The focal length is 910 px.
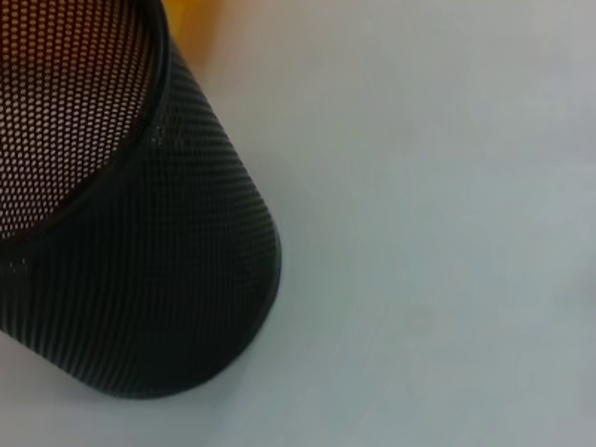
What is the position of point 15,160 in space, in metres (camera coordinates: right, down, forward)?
(-0.080, -0.018, 0.254)

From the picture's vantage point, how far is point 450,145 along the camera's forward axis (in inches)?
10.77

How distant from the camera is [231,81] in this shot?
0.304 m

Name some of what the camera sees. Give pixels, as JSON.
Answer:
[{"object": "pen holder", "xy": [57, 192]}]

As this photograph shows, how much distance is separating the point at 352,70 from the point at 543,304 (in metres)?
0.097

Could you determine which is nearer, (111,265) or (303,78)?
(111,265)

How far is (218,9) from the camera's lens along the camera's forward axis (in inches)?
12.54

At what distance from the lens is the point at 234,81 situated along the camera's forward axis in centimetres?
30.4

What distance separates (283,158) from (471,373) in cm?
8.9

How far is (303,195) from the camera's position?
27.8cm

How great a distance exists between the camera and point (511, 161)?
0.267 m

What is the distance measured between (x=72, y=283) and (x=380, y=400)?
97mm

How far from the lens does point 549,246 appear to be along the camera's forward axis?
0.253m

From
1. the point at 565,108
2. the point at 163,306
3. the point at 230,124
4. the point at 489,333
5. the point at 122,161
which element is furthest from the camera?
the point at 230,124

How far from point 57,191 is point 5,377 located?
6.0cm

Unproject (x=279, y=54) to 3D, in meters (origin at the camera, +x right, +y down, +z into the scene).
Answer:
(-0.006, -0.056, 0.304)

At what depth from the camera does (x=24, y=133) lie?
0.251m

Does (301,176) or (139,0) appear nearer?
(139,0)
